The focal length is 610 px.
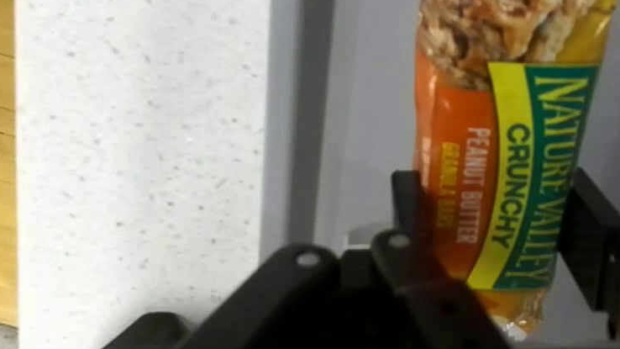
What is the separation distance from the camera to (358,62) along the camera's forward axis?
0.228 meters

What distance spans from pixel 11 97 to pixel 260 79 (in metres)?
1.223

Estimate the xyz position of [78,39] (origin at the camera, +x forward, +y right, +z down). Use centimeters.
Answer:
(25.1, -9.0, -5.3)

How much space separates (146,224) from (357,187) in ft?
0.327

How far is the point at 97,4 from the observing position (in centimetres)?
24.2

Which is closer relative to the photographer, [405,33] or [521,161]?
[521,161]

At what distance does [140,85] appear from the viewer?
254 millimetres

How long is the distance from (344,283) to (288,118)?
0.113 meters

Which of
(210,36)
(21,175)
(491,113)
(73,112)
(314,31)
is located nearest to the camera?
(491,113)

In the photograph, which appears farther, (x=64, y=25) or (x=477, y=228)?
(x=64, y=25)

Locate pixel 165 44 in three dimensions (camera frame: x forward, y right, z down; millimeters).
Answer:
(244, -55, -51)

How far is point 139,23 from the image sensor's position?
0.242 metres

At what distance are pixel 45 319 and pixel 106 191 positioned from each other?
0.088 metres

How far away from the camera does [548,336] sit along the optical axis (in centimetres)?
26.9

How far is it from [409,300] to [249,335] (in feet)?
0.085

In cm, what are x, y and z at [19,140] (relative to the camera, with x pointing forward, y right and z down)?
(27.8, -12.3, -1.5)

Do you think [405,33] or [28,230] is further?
[28,230]

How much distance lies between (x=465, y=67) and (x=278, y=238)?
0.467ft

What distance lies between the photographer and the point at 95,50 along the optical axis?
25.1cm

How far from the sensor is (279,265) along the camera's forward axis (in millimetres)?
119

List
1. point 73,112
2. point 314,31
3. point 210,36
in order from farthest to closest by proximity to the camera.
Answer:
point 73,112 > point 210,36 > point 314,31

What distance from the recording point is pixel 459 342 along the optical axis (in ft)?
0.285

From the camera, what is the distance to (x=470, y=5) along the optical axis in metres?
0.122
